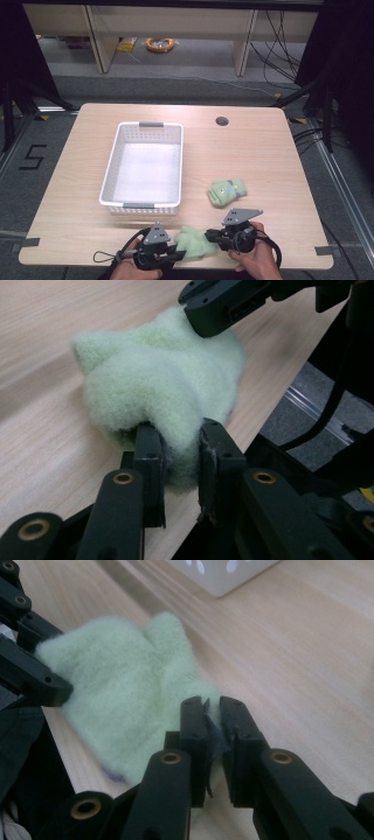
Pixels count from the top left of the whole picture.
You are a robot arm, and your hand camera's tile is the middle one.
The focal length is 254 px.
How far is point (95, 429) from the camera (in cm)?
12.2
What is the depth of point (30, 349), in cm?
13.4
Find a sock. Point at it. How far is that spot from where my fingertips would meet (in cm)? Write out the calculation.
Where the fingertips would meet: pixel (180, 434), depth ≈ 11.2 cm
Sock: pixel (162, 379), depth ≈ 8.8 cm
Ahead = object depth − fingertip depth = 8.8 − 11.2 = -2.4 cm
Right of the fingertips ≈ -0.9 cm
Down from the fingertips ≈ -2.0 cm
Straight-line distance = √(ahead² + right² + down²) = √((-2.4)² + (-0.9)² + (-2.0)²) = 3.3 cm
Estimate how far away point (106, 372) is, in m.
0.089
